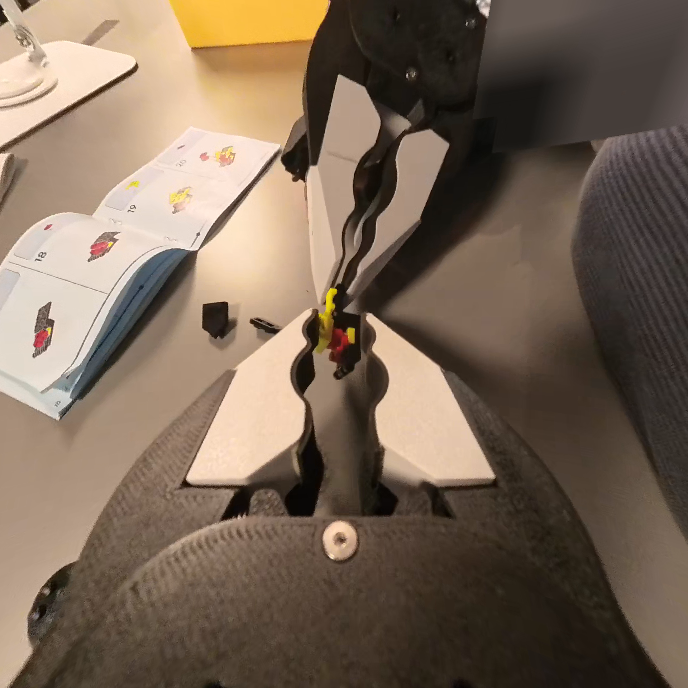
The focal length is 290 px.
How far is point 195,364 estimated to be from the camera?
6.85 inches

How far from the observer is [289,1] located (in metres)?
0.332

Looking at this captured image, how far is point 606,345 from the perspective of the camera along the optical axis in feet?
0.539

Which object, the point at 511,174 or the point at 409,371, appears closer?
the point at 409,371

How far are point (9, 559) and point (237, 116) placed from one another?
371mm

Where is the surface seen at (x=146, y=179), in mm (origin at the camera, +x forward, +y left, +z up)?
(248, 170, 141)

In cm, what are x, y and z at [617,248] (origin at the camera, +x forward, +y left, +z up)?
(15.1, -14.3, 5.0)

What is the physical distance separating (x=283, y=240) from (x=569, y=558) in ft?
0.719

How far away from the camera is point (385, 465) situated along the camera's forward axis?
71 millimetres

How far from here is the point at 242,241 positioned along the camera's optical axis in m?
0.217

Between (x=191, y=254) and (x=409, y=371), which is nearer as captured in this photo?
(x=409, y=371)

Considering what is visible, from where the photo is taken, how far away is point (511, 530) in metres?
0.055

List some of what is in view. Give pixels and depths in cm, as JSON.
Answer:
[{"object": "grey table", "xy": [122, 430], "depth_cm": 15.8}, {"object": "open instruction booklet", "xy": [111, 253], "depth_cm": 18.4}, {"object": "loose black brick", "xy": [216, 319], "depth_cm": 17.9}, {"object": "yellow bin", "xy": [245, 22], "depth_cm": 34.7}, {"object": "small lego assembly", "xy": [337, 333], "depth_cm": 13.9}]

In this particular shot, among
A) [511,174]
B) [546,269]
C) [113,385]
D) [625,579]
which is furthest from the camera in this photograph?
[511,174]

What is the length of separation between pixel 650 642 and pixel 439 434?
0.141 metres

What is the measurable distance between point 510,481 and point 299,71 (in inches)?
17.46

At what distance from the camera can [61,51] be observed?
36.7cm

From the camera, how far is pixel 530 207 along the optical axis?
223 mm
